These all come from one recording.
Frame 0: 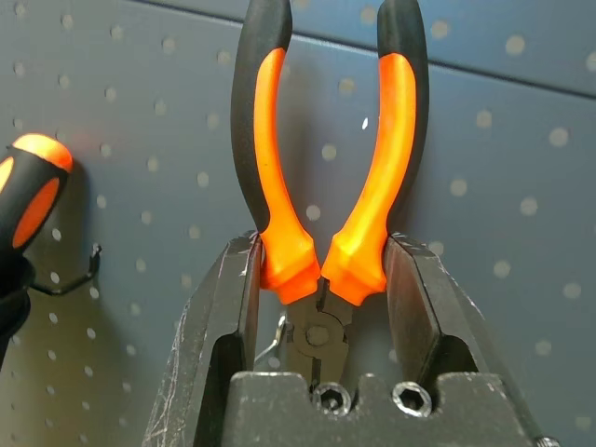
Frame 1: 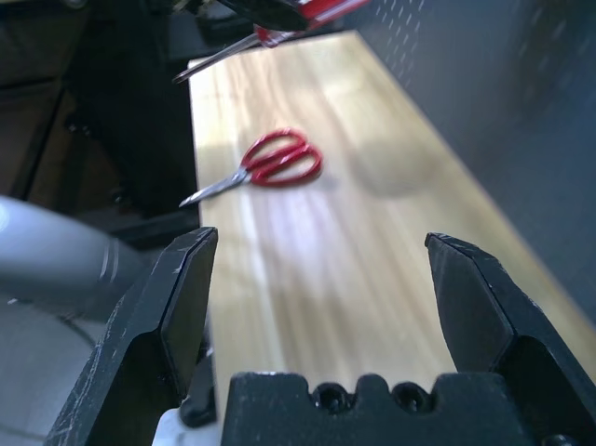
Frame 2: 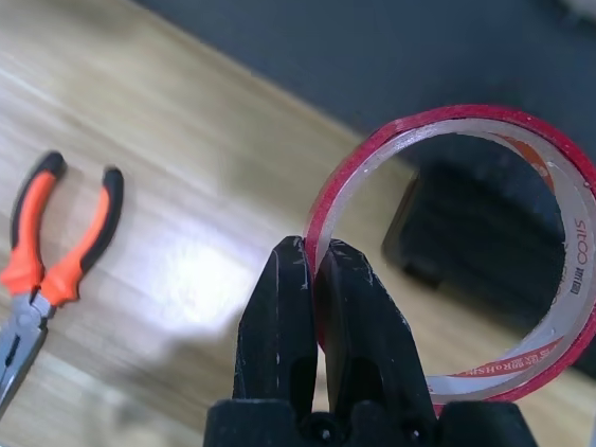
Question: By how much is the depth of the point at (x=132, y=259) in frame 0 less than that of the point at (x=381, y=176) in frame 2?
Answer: 0.132 m

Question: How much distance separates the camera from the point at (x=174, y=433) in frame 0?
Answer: 0.066 m

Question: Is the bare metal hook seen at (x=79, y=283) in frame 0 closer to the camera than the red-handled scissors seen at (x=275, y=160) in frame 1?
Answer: Yes

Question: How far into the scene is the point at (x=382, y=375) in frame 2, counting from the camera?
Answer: 0.079 m

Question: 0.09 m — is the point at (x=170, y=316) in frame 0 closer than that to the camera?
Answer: No

